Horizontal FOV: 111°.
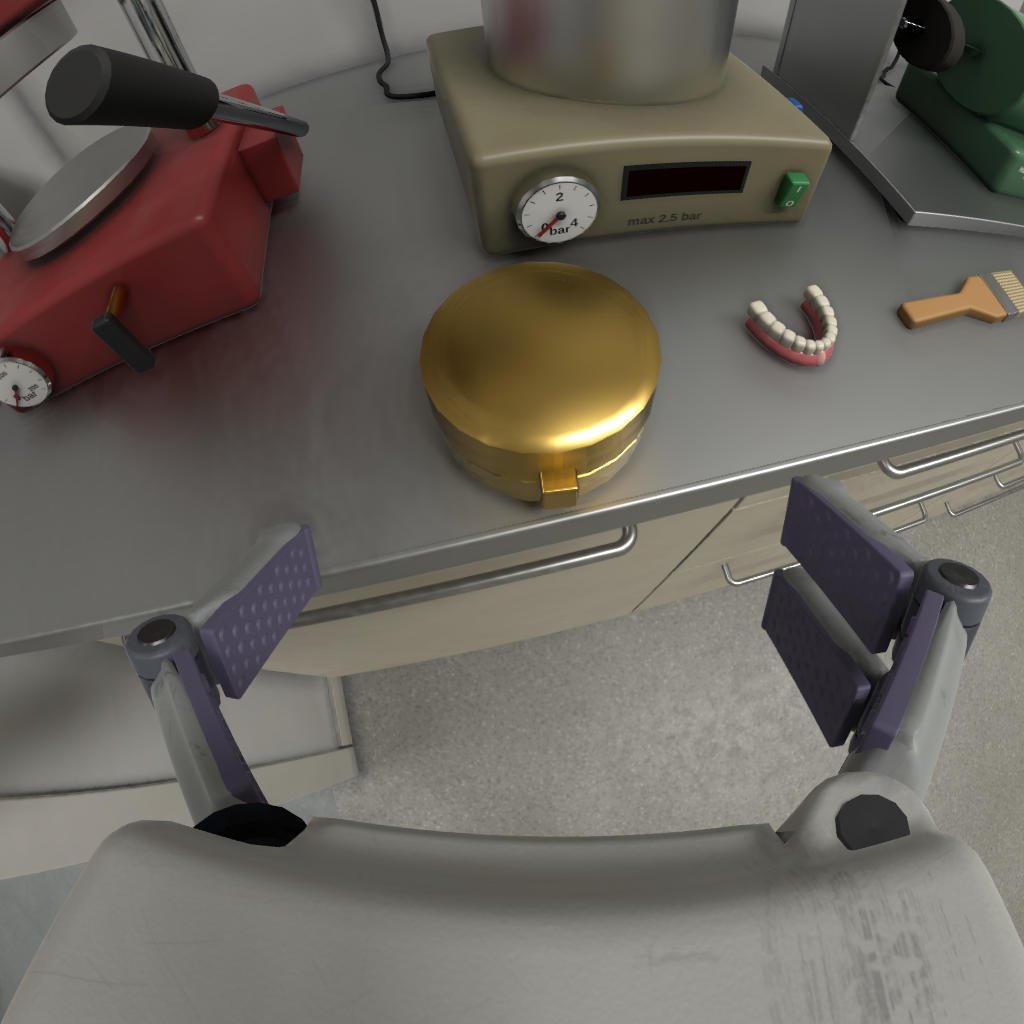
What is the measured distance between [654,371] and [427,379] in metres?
0.09

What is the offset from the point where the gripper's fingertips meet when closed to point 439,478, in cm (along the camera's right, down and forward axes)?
(-4.4, -2.8, 13.1)

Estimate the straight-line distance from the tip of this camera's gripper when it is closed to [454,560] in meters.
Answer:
0.14

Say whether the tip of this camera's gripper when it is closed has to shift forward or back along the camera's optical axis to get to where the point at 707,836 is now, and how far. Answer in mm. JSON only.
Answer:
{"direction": "back", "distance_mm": 91}

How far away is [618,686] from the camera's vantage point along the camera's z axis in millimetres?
1062

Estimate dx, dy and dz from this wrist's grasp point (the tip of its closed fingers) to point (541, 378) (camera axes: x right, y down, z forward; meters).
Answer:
(0.003, -0.064, 0.076)

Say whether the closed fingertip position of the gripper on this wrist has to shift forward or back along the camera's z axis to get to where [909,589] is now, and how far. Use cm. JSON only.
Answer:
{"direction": "back", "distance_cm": 5.6}

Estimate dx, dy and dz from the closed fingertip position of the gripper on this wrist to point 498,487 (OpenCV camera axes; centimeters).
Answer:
(-1.5, -2.2, 11.2)

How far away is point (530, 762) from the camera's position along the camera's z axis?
1.02 metres

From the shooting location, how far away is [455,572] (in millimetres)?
419

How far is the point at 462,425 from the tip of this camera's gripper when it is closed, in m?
0.09

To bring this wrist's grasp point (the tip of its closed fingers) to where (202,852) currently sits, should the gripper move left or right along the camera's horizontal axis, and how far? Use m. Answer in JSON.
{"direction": "left", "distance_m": 0.034}

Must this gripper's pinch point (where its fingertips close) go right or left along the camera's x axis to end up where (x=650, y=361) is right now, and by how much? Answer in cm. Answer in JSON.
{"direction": "right", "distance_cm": 4.9}

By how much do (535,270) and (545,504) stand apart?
0.11m

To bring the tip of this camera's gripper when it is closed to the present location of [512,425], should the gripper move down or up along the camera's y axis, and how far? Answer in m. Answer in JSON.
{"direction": "up", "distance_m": 0.044}

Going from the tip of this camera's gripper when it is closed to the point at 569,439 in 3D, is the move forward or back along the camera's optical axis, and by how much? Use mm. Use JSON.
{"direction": "forward", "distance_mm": 68}

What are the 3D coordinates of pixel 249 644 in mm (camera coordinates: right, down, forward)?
(-55, 28, 99)

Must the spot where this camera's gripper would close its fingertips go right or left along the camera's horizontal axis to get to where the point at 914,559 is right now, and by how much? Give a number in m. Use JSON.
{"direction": "right", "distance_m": 0.065}

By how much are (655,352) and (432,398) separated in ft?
0.31

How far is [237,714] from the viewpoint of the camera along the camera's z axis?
67.2cm
